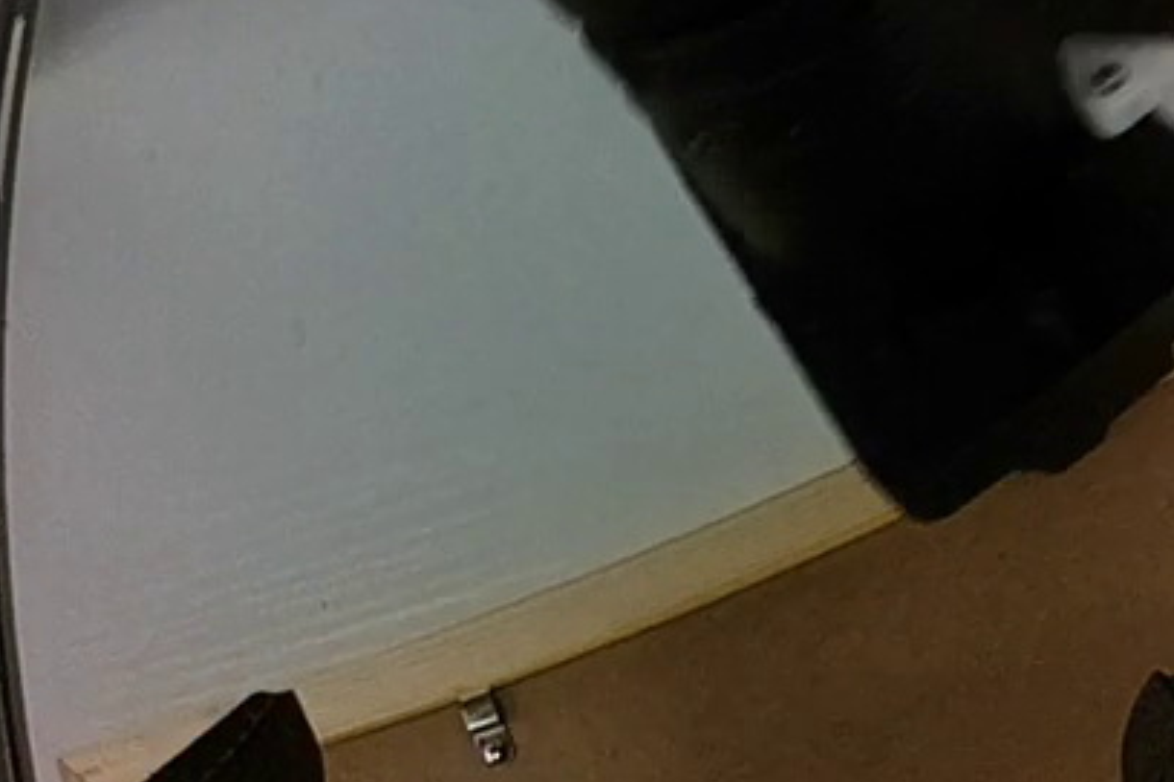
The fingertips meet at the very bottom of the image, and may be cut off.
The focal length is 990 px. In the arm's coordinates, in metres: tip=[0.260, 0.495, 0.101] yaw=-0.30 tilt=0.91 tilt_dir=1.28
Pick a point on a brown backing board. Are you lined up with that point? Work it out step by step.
Brown backing board: at (855, 748)
Where the gripper would land if it went straight down: (733, 729)
Error right in the picture ≈ 0.025 m
Error up in the picture ≈ -0.005 m
Picture right, in the arm's axes = (cos(yaw), sin(yaw)) = (cos(-0.30), sin(-0.30)) = (0.955, -0.296)
Picture up, in the arm's axes = (-sin(yaw), cos(yaw)) = (0.296, 0.955)
Move = error right × picture right + error up × picture up = 0.025 × (0.955, -0.296) + (-0.005) × (0.296, 0.955) = (0.022, -0.012) m
New position = tip + move = (0.260, 0.495) + (0.022, -0.012) = (0.282, 0.483) m
Distance to move = √(0.022² + (-0.012)²) = 0.025 m
Lined up (within 0.02 m)? 0.025 ≥ 0.02, so no
